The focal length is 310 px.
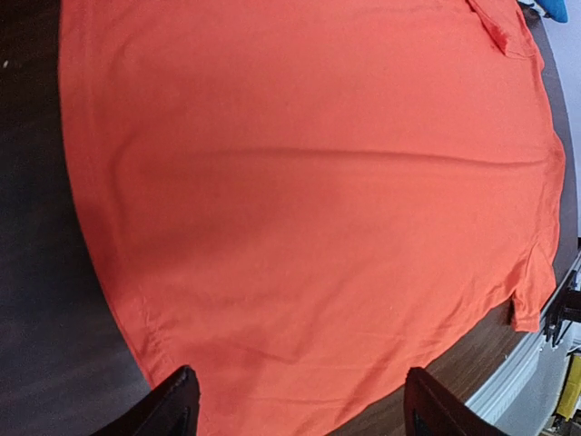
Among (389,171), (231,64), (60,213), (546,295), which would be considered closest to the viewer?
(60,213)

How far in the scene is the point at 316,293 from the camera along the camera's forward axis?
18.5cm

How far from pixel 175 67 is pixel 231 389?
7.31 inches

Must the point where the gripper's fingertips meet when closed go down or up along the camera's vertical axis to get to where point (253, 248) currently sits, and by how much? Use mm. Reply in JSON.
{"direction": "up", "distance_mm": 41}

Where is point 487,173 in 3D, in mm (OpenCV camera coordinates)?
(194, -55, 269)

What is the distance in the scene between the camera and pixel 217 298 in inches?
6.24

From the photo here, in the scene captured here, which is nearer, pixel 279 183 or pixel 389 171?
pixel 279 183

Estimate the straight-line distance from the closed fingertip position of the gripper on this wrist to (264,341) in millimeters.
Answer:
83

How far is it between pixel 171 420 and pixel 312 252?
127 millimetres

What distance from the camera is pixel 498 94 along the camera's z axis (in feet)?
0.928

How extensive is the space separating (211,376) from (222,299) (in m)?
0.048

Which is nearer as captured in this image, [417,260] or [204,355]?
[204,355]

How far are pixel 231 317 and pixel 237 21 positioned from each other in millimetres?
173

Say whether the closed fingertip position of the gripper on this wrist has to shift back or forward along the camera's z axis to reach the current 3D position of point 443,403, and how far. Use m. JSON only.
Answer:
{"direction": "back", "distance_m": 0.027}

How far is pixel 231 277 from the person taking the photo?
16.1 centimetres

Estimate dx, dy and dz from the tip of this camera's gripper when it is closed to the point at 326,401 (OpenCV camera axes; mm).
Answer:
(19, 72, 102)

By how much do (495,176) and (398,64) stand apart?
16.5 centimetres

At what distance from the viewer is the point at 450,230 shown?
24.1 centimetres

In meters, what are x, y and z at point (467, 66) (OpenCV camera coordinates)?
(0.173, -0.165, 0.252)

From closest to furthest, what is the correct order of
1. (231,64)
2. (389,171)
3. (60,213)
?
(60,213) < (231,64) < (389,171)

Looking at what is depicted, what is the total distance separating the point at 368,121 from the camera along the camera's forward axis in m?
0.195

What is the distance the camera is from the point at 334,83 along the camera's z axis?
18.3 centimetres

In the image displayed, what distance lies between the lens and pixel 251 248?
16.6cm

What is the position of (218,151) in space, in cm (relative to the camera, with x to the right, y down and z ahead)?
(-4.2, -4.0, 15.4)

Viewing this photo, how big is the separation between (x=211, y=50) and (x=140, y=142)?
0.065 m

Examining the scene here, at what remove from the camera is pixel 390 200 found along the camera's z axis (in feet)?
0.680

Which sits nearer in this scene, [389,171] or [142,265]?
[142,265]
